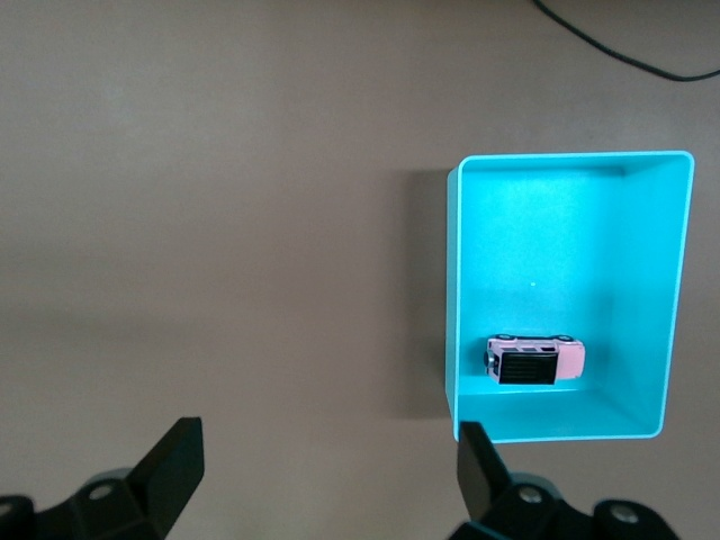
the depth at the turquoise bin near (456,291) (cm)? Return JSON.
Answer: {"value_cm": 47.0}
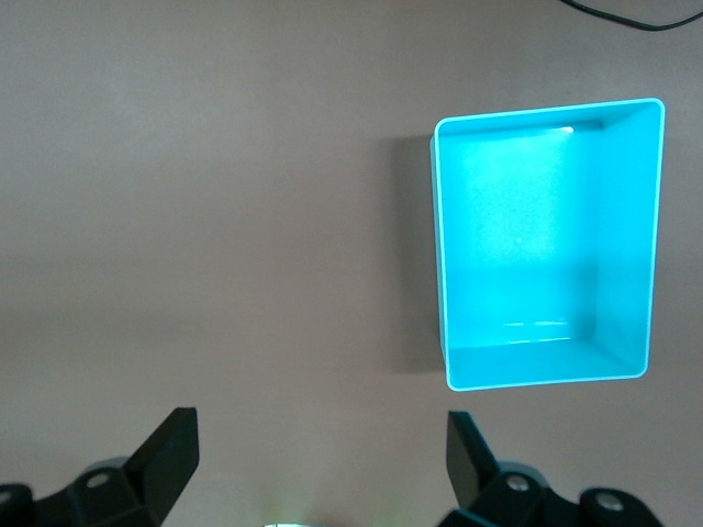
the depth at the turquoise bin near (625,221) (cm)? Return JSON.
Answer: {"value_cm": 51.6}
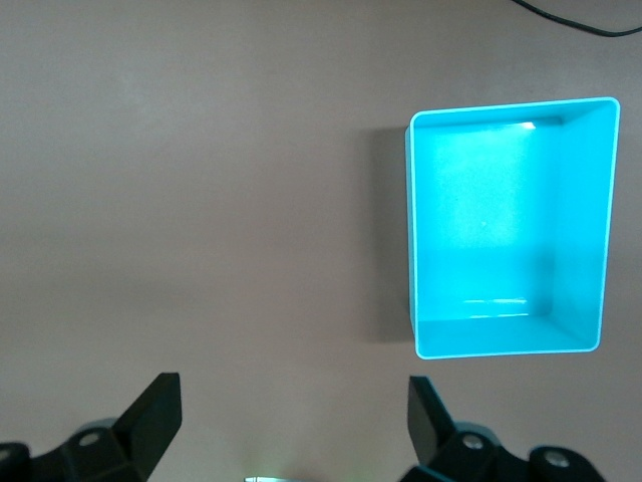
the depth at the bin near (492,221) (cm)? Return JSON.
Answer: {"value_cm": 58.0}
